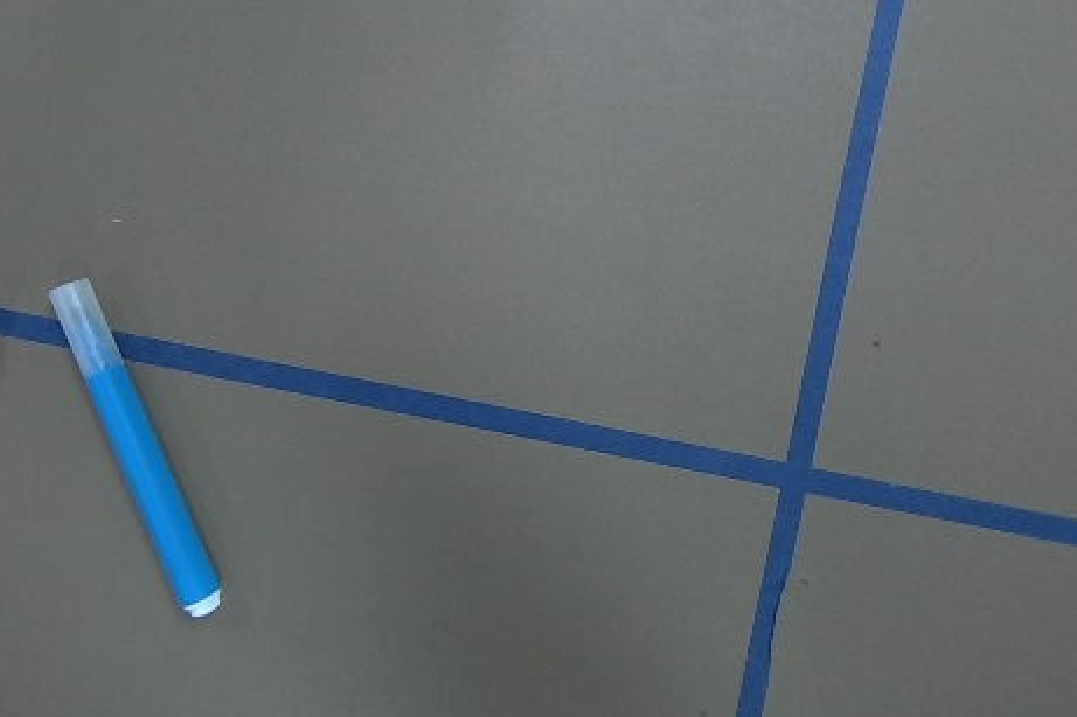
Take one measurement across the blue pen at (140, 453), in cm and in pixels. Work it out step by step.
Physical size ≈ 13.3 cm
Opposite edges: (69, 284), (208, 614)
Size in the image = √((208 − 69)² + (614 − 284)²) = 358 px
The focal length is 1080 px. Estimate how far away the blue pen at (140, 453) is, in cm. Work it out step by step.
Depth = focal length × physical size ÷ size in the image = 1080 × 13.3 ÷ 358 = 40.1 cm
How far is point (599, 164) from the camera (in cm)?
42.0
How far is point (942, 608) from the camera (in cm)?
41.9
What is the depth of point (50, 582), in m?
0.411
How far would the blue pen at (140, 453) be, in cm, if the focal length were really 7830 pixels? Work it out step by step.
Depth = focal length × physical size ÷ size in the image = 7830 × 13.3 ÷ 358 = 290.9 cm
